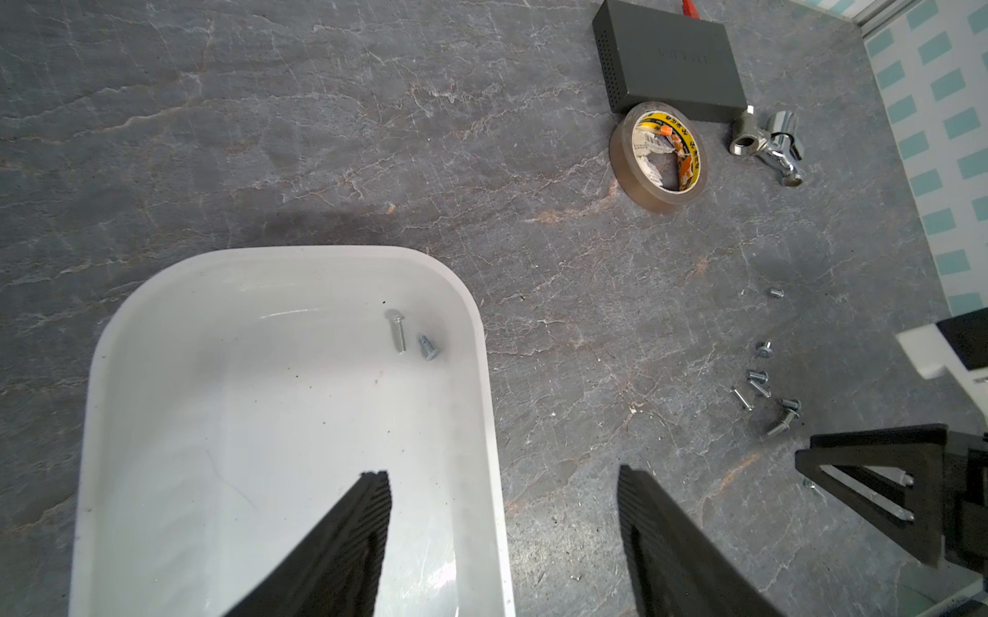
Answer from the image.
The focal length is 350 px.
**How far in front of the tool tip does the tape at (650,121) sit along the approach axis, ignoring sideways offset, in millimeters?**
308mm

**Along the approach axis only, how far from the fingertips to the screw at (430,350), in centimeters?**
13.4cm

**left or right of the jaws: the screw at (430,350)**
left

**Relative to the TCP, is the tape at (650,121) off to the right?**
yes

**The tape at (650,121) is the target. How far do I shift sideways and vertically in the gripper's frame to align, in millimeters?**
147mm to the right, then 82mm up

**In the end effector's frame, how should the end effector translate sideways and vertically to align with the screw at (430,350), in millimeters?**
46mm to the left, then 47mm down

